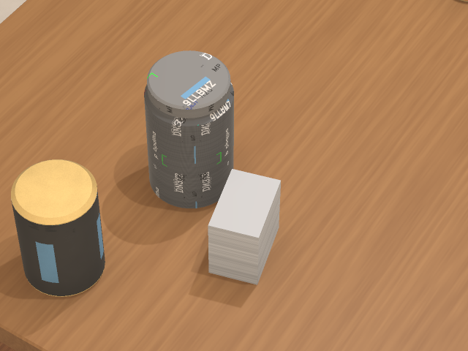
Looking through the camera, the jar at x=189, y=128 is about 120 cm away.
The camera is separated from the block at x=243, y=226 by 119 cm.
The image puts the can at x=58, y=227 at a depth of 115 cm.
Measured from the camera, the surface at x=239, y=229 is 119 cm away.
From the camera's viewpoint, the closer of the surface at x=202, y=112 and the surface at x=137, y=80 is the surface at x=202, y=112.
Going straight from the surface at x=202, y=112 to the jar at x=189, y=128 covers 2 cm.
